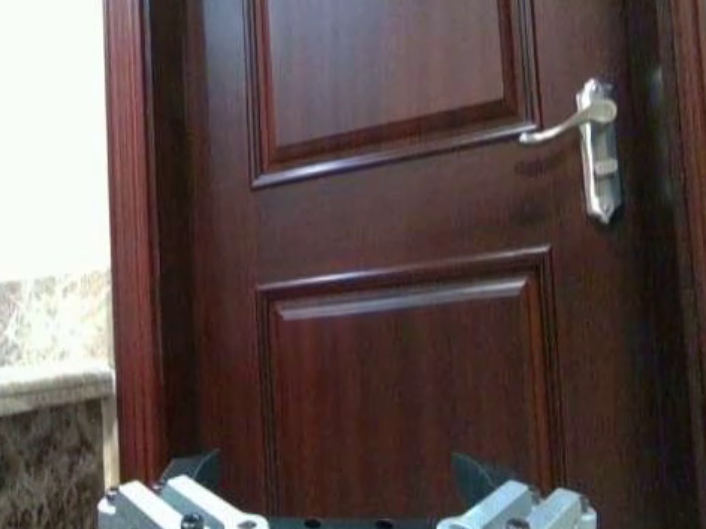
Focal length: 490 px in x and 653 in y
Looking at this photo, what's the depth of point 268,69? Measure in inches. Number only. 32.3
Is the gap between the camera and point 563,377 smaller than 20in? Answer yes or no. no
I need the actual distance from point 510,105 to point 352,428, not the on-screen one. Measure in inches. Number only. 16.9
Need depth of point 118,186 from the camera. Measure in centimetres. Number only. 73.9
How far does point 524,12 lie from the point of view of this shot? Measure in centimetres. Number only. 73.3
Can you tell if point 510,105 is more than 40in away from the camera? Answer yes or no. no
